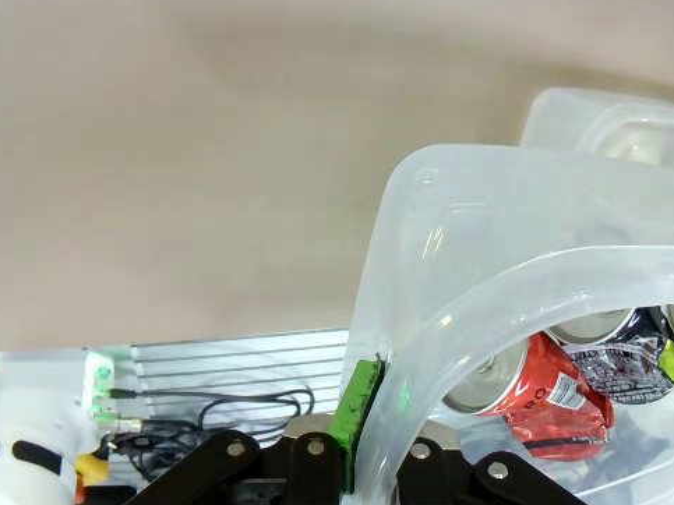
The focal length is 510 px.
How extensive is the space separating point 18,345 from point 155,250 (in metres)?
0.175

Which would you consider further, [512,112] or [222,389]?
[222,389]

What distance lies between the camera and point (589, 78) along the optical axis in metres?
0.361

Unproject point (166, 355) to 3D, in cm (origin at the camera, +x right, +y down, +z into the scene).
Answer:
(-22.3, 13.3, 62.8)

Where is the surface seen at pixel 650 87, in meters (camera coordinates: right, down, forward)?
(0.280, -0.151, 0.376)

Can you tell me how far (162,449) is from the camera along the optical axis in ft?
2.318

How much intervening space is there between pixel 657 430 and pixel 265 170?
582mm

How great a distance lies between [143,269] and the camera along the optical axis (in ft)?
1.250

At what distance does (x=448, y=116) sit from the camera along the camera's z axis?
1.180 feet

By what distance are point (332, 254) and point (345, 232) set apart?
0.076 feet

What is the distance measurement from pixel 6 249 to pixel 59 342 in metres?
0.106

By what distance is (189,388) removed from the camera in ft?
2.199

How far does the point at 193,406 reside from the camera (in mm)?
690

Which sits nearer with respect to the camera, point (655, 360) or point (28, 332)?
point (655, 360)

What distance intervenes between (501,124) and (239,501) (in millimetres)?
346

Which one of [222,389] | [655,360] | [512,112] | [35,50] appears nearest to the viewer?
[655,360]

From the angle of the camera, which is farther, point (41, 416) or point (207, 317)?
point (41, 416)

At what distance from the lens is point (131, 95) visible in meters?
0.302

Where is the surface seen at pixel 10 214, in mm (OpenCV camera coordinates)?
(-245, -31, 325)

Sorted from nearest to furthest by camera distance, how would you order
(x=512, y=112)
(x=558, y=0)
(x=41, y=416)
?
(x=558, y=0), (x=512, y=112), (x=41, y=416)

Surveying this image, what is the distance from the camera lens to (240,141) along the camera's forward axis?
0.339m

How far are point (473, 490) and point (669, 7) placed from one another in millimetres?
432

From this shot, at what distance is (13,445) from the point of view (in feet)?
1.380
